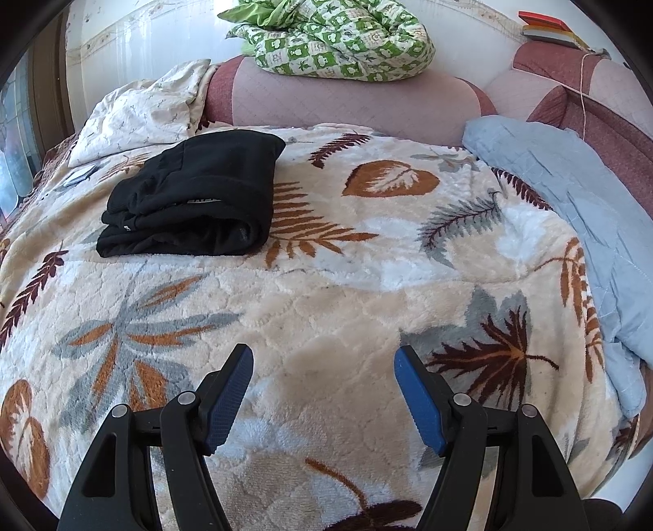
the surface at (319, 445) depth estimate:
0.106 m
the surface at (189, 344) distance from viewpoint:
0.136 m
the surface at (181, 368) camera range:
0.125 m
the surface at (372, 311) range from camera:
0.164 m
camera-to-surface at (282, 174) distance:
0.300 m
